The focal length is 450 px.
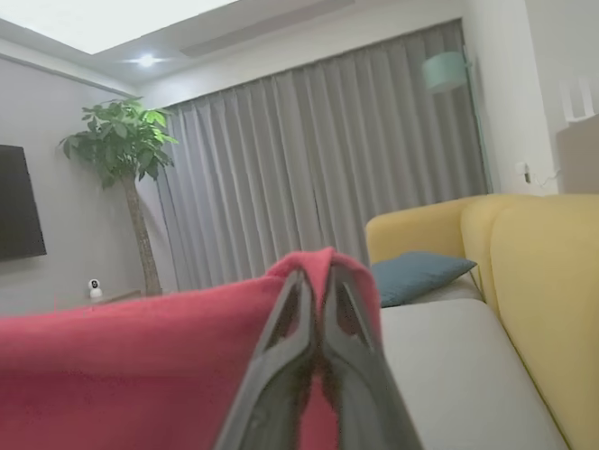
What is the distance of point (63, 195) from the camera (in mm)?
3308

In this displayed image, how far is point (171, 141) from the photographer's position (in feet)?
12.798

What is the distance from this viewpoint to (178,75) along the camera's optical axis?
168.63 inches

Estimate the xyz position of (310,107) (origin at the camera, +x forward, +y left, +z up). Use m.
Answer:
(3.973, -0.101, 1.029)

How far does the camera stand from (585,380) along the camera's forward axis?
0.573 m

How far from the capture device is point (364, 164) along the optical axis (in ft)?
12.726

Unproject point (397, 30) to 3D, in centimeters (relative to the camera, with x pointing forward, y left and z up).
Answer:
(370.3, -80.8, 160.2)

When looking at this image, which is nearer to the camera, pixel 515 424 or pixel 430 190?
pixel 515 424

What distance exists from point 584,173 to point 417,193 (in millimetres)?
2334

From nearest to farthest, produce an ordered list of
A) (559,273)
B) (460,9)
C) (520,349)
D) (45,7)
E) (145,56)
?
(559,273), (520,349), (45,7), (460,9), (145,56)

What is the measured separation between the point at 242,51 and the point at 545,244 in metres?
3.764

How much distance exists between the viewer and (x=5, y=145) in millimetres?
2863

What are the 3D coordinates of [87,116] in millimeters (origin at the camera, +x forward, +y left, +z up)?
(3566, 1658, 850)

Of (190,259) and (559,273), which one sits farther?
(190,259)

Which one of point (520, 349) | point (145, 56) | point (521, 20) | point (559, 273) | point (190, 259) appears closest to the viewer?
point (559, 273)

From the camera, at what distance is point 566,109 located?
1.644m

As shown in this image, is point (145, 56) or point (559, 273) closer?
point (559, 273)

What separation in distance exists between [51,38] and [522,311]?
351.2 centimetres

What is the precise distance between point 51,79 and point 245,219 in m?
1.883

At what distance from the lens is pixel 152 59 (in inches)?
159.42

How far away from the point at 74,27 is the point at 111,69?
633 mm

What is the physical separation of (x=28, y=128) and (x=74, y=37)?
80.9 centimetres

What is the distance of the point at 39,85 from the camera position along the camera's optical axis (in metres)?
3.319
